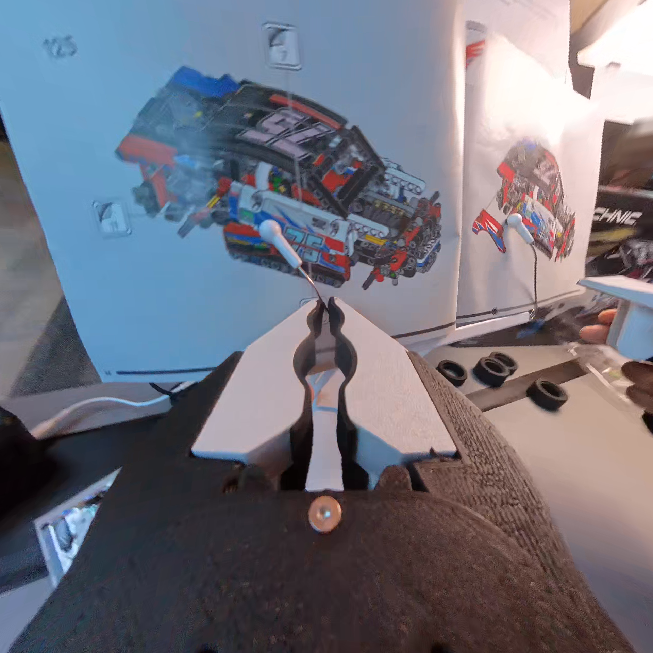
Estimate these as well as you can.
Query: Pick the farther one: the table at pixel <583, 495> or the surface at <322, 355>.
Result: table at pixel <583, 495>
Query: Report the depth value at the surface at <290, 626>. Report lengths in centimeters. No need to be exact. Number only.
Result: 4
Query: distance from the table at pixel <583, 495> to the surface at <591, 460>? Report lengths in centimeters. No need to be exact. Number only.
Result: 6
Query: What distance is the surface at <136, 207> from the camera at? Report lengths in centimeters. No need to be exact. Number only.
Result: 12
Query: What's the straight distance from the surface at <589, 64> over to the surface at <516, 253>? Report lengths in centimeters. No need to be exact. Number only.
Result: 34
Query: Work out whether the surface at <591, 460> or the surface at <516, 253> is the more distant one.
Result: surface at <591, 460>
